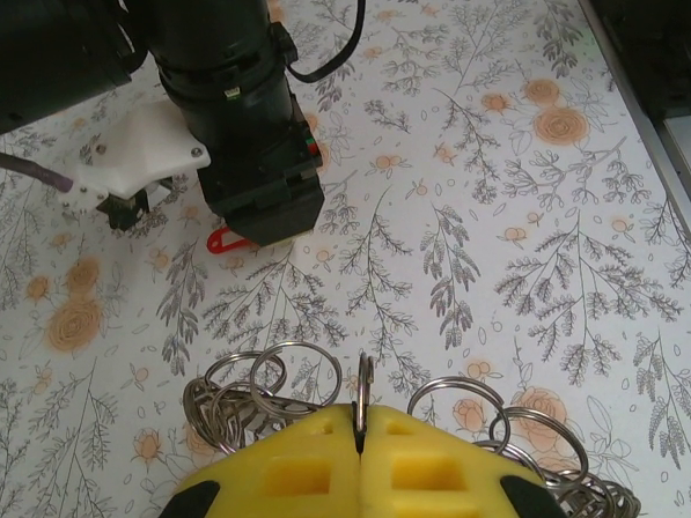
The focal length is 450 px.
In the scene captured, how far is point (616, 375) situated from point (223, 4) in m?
0.271

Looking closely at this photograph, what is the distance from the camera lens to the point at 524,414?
249 millimetres

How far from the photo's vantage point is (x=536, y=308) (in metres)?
0.279

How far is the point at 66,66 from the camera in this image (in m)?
0.166

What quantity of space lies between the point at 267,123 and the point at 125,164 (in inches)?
3.03

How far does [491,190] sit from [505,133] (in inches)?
2.23

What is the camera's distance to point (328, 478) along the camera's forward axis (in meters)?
0.067

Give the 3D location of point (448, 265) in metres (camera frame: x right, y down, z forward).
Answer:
(0.070, 0.004, 0.305)

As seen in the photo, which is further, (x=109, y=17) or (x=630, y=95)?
(x=630, y=95)

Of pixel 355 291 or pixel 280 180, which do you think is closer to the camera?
pixel 280 180

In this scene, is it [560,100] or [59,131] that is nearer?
[560,100]

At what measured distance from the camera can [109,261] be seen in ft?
1.186

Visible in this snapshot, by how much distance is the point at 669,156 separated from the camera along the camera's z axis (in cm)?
31.7

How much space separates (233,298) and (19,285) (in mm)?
191

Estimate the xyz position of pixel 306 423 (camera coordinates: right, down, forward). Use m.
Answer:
(-0.007, 0.030, 0.081)

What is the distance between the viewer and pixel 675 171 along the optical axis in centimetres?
31.0

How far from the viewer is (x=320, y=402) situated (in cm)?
27.5

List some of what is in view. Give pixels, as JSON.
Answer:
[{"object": "keyring", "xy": [287, 374]}]
